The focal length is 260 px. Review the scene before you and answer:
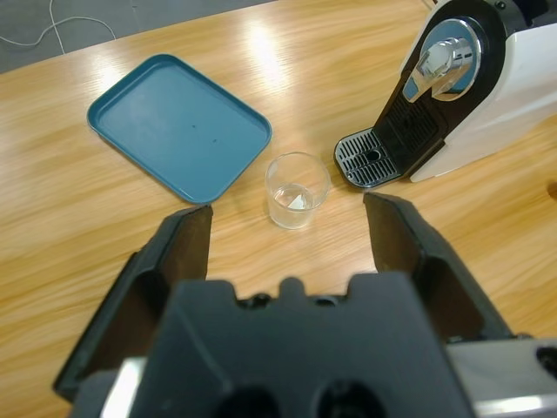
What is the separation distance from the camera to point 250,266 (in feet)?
1.093

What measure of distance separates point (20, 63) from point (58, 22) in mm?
323

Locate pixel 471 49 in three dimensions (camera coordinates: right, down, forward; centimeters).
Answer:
(15.1, -14.2, 20.4)

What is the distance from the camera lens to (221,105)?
0.397m

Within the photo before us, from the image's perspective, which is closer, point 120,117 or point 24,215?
point 24,215

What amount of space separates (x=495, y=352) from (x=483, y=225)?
402 millimetres

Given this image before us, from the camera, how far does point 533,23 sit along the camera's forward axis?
7.13 inches

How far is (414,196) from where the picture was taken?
37.5 cm

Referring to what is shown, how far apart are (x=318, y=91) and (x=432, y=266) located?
1.352 feet

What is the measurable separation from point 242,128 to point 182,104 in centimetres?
10.0

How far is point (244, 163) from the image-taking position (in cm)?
37.2

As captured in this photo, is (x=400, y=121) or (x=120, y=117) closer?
(x=400, y=121)

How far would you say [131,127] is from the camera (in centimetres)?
37.8

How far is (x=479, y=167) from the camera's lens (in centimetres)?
39.5

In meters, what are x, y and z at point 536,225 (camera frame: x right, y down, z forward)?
(0.370, 0.000, 0.372)

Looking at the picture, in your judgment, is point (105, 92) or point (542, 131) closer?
point (105, 92)

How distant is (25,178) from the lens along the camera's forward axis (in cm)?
34.7

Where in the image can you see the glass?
(298, 190)
